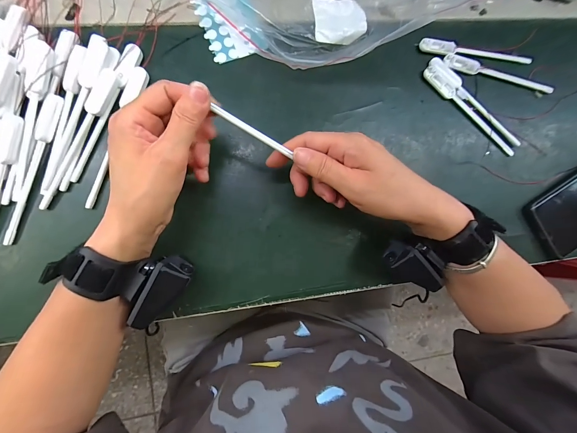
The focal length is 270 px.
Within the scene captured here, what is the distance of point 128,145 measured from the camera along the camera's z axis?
19.6 centimetres

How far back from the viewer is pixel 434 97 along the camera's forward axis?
321mm

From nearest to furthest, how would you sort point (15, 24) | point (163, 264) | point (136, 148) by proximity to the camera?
point (136, 148)
point (163, 264)
point (15, 24)

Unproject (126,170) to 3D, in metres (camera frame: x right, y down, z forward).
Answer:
(-0.116, -0.033, 0.195)

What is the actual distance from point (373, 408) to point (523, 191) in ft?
0.987

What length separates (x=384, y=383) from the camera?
0.262 m

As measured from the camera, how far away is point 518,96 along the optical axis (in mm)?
335

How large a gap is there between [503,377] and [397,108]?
288mm

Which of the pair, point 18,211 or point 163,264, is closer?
point 163,264

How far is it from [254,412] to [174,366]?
0.281 metres

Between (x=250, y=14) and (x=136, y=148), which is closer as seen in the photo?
(x=136, y=148)

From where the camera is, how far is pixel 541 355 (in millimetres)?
236

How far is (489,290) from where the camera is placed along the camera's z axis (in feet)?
0.886

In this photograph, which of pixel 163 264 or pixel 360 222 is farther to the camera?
pixel 360 222

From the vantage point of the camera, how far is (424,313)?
1068mm

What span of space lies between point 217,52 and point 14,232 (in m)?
0.265

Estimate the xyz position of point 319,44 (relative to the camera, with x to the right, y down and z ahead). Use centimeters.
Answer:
(3.3, -18.3, 29.2)

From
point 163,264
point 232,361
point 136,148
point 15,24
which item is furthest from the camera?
point 232,361

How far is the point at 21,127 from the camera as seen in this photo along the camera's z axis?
25.1 centimetres

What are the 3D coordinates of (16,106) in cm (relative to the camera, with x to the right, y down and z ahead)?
(-24.7, -10.0, 24.9)

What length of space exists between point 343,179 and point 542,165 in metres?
0.289

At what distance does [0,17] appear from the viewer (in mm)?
250

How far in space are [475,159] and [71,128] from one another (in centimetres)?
42.9
